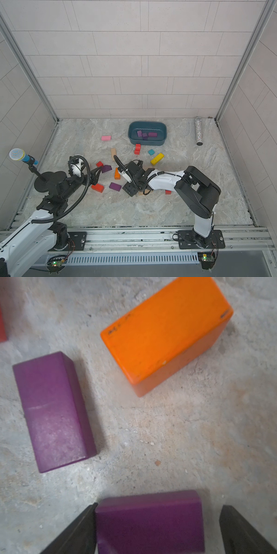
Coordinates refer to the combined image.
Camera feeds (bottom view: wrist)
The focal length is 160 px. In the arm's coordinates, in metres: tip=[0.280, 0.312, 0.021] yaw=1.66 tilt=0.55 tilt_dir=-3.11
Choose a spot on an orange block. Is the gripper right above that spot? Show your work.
Orange block: at (168, 332)
Spot straight below the gripper: (162, 508)
Error right in the picture: about 0.001 m
Error up in the picture: about 0.087 m
Picture right, in the arm's axes = (cos(yaw), sin(yaw)) = (cos(1.66), sin(1.66)) = (-0.089, 0.996)
Picture up, in the arm's axes = (-sin(yaw), cos(yaw)) = (-0.996, -0.089)
Move = error right * picture right + error up * picture up = 0.001 * (-0.089, 0.996) + 0.087 * (-0.996, -0.089) = (-0.087, -0.007) m
Target = tip + move = (0.280, 0.312) + (-0.087, -0.007) = (0.193, 0.305) m
Length of the move = sqrt((-0.087)^2 + (-0.007)^2) = 0.087 m
Lined up (within 0.02 m)? 0.087 >= 0.02, so no
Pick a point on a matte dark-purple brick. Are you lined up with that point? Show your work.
Matte dark-purple brick: at (151, 523)
Spot straight below the gripper: (162, 508)
Error right in the picture: about -0.006 m
Error up in the picture: about -0.003 m
Picture right, in the arm's axes = (cos(yaw), sin(yaw)) = (cos(1.66), sin(1.66)) = (-0.089, 0.996)
Picture up, in the arm's axes = (-sin(yaw), cos(yaw)) = (-0.996, -0.089)
Move = error right * picture right + error up * picture up = -0.006 * (-0.089, 0.996) + (-0.003) * (-0.996, -0.089) = (0.004, -0.006) m
Target = tip + move = (0.280, 0.312) + (0.004, -0.006) = (0.284, 0.306) m
Length of the move = sqrt(0.004^2 + (-0.006)^2) = 0.007 m
Lined up (within 0.02 m)? 0.007 < 0.02, so yes
